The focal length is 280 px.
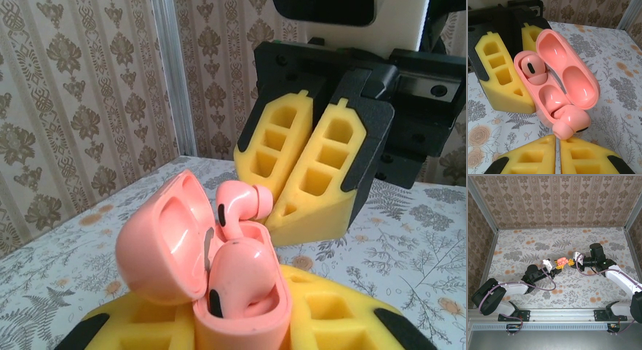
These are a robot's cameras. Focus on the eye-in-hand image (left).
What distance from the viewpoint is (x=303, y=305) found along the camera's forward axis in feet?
0.208

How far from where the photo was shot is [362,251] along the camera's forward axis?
1.296ft

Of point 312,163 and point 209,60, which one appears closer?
point 312,163

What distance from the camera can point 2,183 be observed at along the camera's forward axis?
47.7 cm

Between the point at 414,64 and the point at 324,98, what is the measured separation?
0.039m

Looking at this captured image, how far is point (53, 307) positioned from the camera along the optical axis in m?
0.353

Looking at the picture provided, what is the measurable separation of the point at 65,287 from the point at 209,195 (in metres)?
0.296

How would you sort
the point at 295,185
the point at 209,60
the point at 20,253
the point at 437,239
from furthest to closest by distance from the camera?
the point at 209,60 > the point at 20,253 > the point at 437,239 > the point at 295,185

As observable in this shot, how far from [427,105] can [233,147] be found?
693 mm

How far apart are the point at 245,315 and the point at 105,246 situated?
18.11 inches

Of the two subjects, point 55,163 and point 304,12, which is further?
point 55,163

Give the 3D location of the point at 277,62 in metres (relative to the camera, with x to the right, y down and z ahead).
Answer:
(0.022, -0.058, 0.145)

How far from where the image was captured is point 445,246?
15.24 inches

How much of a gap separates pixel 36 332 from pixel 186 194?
0.364m

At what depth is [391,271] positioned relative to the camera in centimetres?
35.7

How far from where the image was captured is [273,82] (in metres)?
0.135

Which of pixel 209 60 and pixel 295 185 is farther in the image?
pixel 209 60

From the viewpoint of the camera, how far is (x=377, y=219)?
459 millimetres

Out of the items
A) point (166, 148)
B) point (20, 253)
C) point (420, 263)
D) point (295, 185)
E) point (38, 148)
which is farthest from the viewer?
point (166, 148)

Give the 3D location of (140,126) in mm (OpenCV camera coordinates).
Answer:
(-245, -126, 728)

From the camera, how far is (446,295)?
31.7cm

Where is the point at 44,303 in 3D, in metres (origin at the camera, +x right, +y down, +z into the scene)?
(-0.245, 0.164, 0.360)

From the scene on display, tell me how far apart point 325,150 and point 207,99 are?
0.713 meters
